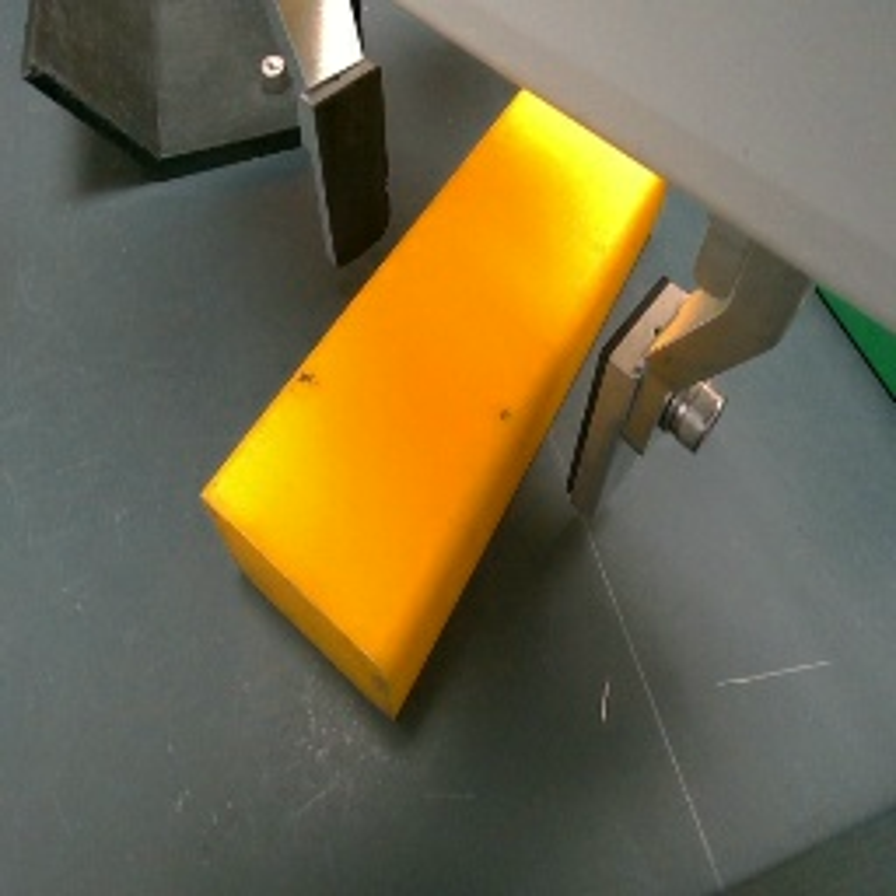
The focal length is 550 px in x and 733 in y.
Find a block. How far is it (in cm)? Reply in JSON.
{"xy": [365, 498], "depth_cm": 11.1}
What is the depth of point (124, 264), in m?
0.18
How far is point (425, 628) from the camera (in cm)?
10.7
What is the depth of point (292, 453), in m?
0.12
